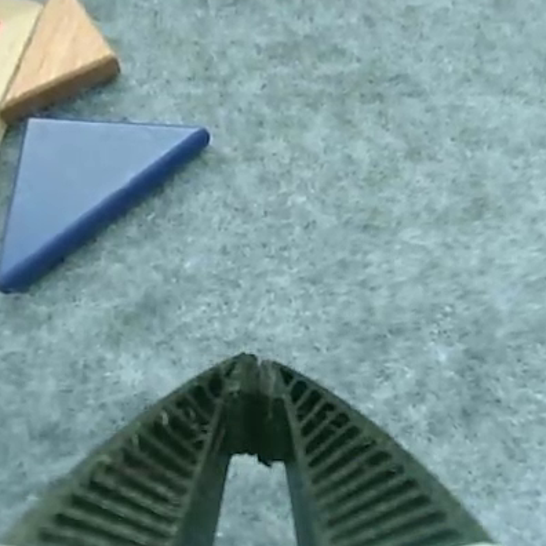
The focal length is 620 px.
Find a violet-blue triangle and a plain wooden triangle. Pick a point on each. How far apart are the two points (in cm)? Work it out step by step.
Violet-blue triangle: pixel (79, 188), depth: about 15.7 cm
Plain wooden triangle: pixel (61, 55), depth: about 17.0 cm
Difference in the image plane: about 3.9 cm
Depth difference = 17.0 - 15.7 = 1.3 cm
Total distance = sqrt(difference in the image plane^2 + depth difference^2) = sqrt(3.9^2 + 1.3^2) = 4.1 cm
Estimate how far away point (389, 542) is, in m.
0.081
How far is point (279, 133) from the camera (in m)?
0.176
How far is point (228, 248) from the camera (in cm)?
16.3
